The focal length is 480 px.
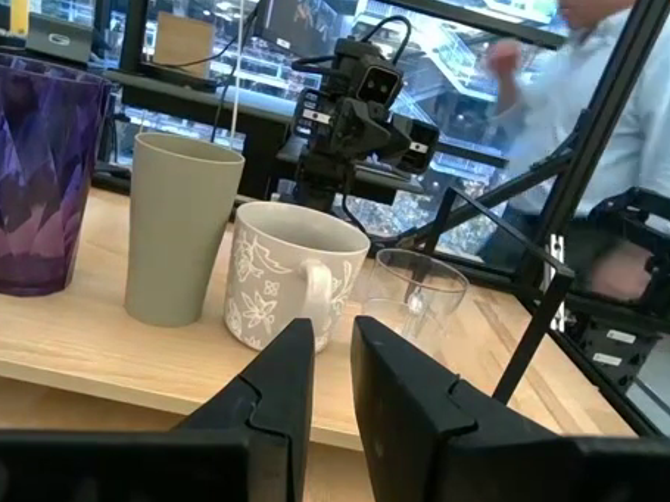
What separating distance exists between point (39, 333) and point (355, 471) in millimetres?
229

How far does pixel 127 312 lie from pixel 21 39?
1802mm

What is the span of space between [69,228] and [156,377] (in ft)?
0.413

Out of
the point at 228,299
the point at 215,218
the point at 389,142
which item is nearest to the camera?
the point at 215,218

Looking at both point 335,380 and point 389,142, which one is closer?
point 335,380

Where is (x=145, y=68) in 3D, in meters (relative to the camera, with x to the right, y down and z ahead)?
(-0.448, -0.431, 1.087)

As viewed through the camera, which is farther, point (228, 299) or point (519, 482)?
point (228, 299)

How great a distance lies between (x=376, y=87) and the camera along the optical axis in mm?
584

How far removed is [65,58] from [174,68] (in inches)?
29.63

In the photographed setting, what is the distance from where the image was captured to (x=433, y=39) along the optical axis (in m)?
3.055

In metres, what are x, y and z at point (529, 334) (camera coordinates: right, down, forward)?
(0.110, 0.048, 0.281)

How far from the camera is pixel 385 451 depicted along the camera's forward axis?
0.264ft

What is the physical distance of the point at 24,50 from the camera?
1.566 m

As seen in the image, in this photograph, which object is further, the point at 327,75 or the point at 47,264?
the point at 327,75

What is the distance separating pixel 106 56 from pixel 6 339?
1.773 metres

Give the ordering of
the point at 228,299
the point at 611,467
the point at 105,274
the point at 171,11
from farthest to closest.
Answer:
the point at 171,11 > the point at 105,274 > the point at 228,299 > the point at 611,467

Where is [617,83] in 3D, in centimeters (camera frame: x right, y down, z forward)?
(39.5, -23.6, 70.6)

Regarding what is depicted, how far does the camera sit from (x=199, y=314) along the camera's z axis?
0.366 m

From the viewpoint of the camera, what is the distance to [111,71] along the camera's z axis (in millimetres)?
1031

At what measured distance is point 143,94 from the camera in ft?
3.396

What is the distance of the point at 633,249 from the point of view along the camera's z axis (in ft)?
2.965

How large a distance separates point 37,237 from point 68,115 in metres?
0.088

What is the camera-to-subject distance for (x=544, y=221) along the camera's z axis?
2.557 ft
